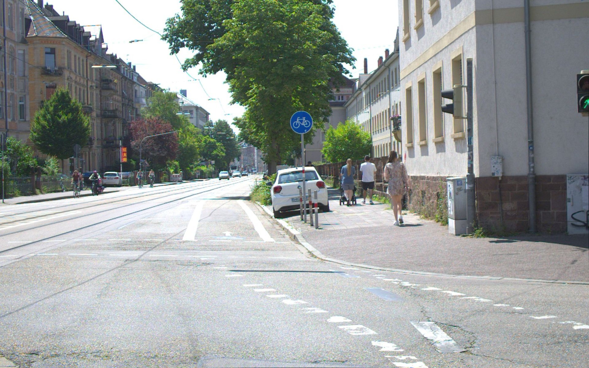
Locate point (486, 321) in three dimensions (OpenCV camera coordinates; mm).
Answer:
(1873, 1360, 10165)

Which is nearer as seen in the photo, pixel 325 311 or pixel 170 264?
pixel 325 311

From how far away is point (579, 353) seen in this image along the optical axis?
28.2ft

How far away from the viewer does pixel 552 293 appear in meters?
12.6

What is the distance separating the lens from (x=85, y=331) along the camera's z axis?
9.54 meters

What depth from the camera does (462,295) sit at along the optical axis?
1233 centimetres

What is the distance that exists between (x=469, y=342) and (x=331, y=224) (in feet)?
55.0

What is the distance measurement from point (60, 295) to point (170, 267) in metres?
3.89

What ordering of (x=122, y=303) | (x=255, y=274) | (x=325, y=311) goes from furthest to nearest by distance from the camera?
(x=255, y=274), (x=122, y=303), (x=325, y=311)

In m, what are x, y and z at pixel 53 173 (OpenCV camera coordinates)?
(-16.89, -0.46, 74.29)

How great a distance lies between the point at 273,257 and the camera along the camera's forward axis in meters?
18.4

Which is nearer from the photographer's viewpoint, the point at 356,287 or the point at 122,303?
the point at 122,303

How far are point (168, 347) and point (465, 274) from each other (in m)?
7.50

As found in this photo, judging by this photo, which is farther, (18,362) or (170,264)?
(170,264)

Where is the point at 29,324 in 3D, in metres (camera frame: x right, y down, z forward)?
(-2.48, 1.35, 9.92)

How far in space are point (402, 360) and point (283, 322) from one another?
6.85ft

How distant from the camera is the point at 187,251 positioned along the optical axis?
63.0 ft

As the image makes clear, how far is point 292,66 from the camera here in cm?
4691

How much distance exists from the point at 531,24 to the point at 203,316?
1078 centimetres

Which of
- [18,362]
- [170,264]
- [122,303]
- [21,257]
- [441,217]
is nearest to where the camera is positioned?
[18,362]

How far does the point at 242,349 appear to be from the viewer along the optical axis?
8.77 metres

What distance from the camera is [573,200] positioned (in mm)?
18809

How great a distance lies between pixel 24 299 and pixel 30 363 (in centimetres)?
417
